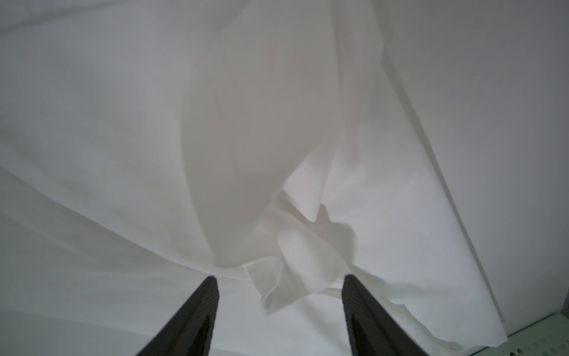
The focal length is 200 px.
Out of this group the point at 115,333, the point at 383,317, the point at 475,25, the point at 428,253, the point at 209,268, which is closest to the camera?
the point at 383,317

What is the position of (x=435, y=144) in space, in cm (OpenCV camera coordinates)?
(10.5, -1.8, 13.6)

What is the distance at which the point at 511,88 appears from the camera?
127mm

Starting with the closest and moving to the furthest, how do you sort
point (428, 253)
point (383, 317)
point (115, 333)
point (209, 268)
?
point (383, 317) → point (209, 268) → point (115, 333) → point (428, 253)

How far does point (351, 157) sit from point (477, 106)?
8.7 centimetres

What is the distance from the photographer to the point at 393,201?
15.4cm

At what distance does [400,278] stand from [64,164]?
0.279 metres

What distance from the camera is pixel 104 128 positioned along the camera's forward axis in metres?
0.093

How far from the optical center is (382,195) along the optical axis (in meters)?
0.148

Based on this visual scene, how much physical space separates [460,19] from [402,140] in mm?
61

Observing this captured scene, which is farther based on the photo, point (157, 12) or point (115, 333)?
point (115, 333)

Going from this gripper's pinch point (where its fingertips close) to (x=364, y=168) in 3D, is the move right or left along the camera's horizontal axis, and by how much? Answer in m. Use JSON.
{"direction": "right", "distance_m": 0.056}

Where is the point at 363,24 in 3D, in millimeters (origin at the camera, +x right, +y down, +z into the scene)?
(39, -66, 94)

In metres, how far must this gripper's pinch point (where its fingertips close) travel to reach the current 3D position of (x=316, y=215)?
0.057

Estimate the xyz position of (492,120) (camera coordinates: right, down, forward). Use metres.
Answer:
(0.145, -0.033, 0.136)

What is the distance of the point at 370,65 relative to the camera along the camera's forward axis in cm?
10.3

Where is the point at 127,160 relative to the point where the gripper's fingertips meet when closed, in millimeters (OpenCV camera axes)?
(-78, -57, 7)

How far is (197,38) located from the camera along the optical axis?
8.4 centimetres

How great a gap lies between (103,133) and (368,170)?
0.149 m

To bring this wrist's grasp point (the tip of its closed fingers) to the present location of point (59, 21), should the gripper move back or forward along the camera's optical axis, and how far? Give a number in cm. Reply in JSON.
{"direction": "back", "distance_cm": 2.2}

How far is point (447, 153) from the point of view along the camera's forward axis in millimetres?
142

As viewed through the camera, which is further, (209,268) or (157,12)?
(209,268)

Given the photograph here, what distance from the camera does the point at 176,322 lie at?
0.218 feet

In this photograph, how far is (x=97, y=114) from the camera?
9.0cm

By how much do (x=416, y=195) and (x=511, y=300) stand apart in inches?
12.88

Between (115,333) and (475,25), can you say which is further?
(115,333)
